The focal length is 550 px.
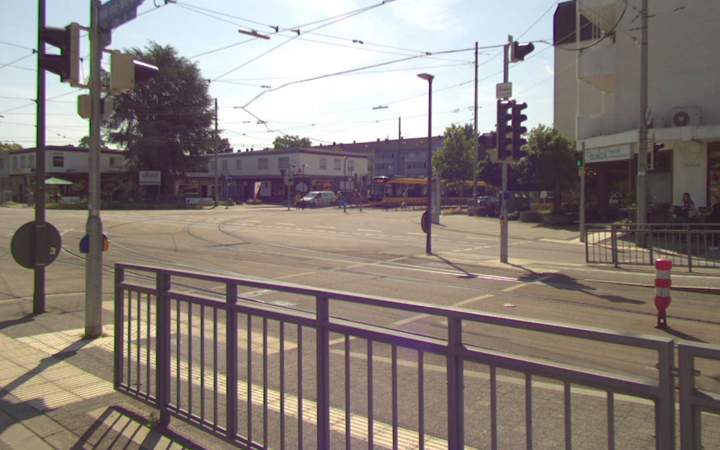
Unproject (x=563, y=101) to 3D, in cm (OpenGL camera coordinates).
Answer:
(1182, 699, -3212)

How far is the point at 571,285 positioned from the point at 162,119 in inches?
2353

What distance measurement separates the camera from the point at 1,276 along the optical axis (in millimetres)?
10102

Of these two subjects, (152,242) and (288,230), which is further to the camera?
(288,230)

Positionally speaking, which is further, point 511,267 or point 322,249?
point 322,249

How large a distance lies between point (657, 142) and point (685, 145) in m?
2.09

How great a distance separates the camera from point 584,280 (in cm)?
1069

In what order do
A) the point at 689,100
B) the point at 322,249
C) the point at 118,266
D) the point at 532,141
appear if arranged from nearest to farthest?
the point at 118,266, the point at 322,249, the point at 689,100, the point at 532,141

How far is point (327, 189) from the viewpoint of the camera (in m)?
74.0

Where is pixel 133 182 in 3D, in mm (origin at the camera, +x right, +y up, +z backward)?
(-27606, 5069, -66196)

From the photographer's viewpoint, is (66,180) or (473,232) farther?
(66,180)

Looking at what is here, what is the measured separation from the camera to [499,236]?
22.9 metres

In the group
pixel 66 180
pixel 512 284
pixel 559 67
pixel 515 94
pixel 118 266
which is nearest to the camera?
pixel 512 284

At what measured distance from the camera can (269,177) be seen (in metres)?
73.5

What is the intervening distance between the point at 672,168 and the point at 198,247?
16.7 metres

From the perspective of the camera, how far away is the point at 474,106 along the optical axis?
129 feet

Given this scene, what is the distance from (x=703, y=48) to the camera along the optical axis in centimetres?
1919

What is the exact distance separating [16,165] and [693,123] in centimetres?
8055

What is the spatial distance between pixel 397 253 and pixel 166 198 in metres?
51.2

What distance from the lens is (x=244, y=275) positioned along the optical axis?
35.4 feet

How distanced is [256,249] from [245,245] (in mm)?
1238

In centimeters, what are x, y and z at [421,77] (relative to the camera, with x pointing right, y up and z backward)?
(161, 376, -1432)

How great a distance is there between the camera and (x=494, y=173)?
35.9 metres
